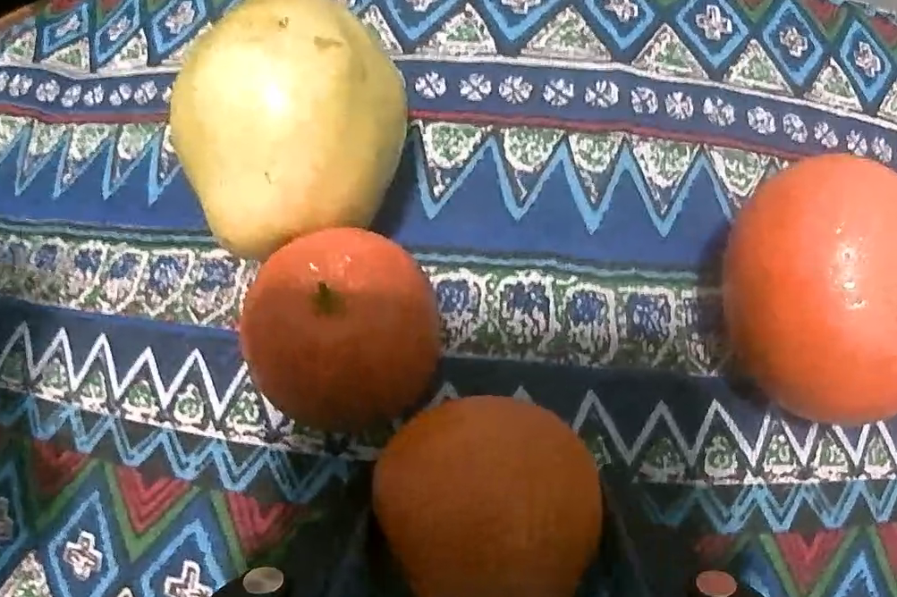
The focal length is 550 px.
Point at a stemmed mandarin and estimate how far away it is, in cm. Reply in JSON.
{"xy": [339, 326], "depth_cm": 10.5}
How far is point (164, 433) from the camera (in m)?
0.133
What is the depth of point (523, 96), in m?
0.170
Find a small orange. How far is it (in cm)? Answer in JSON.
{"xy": [486, 514], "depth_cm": 8.9}
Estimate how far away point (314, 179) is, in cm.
11.5
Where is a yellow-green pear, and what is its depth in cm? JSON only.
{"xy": [290, 121], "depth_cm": 10.8}
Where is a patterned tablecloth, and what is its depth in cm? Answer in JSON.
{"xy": [603, 210], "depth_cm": 16.0}
